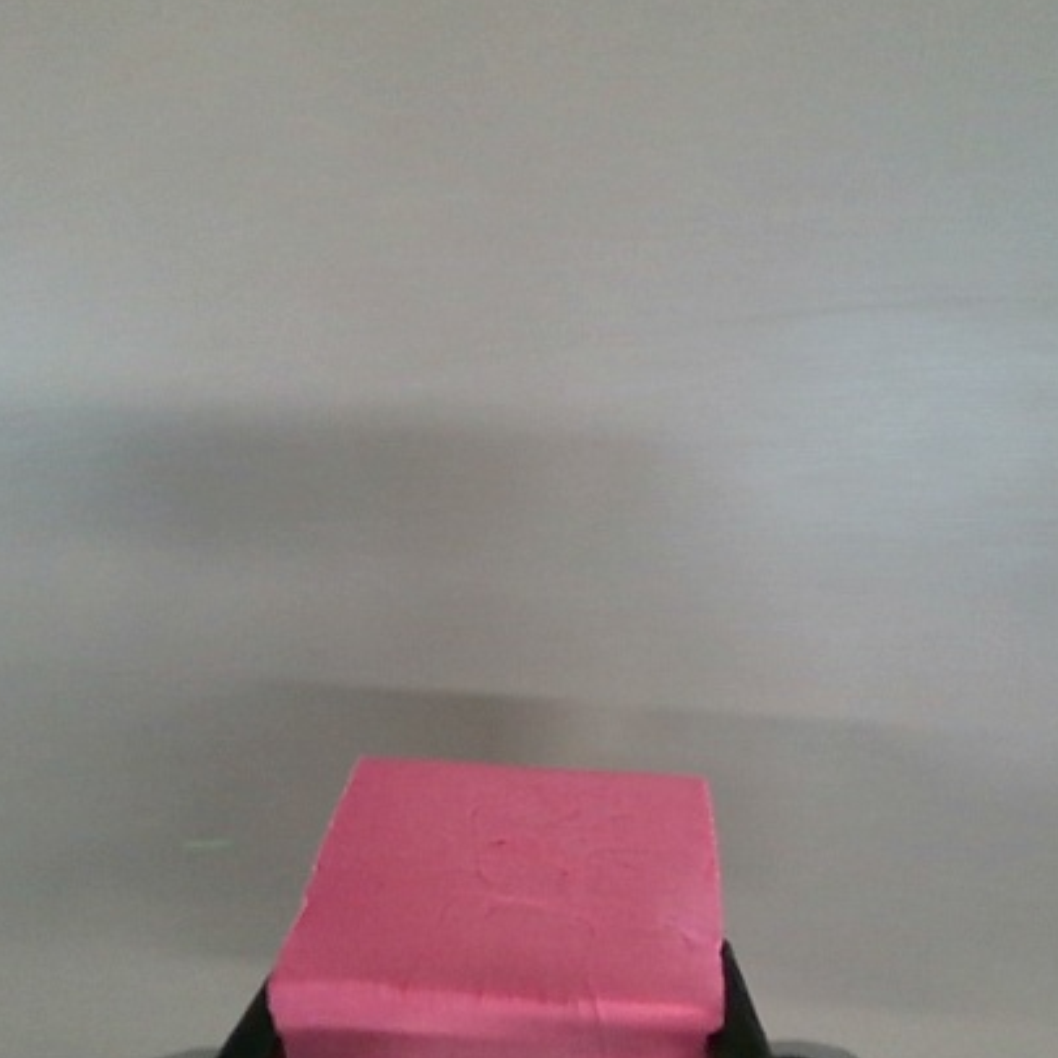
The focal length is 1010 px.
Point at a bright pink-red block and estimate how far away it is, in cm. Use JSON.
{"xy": [496, 991], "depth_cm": 12.3}
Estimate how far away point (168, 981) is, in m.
0.265
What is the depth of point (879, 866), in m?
0.254
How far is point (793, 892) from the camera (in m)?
0.256
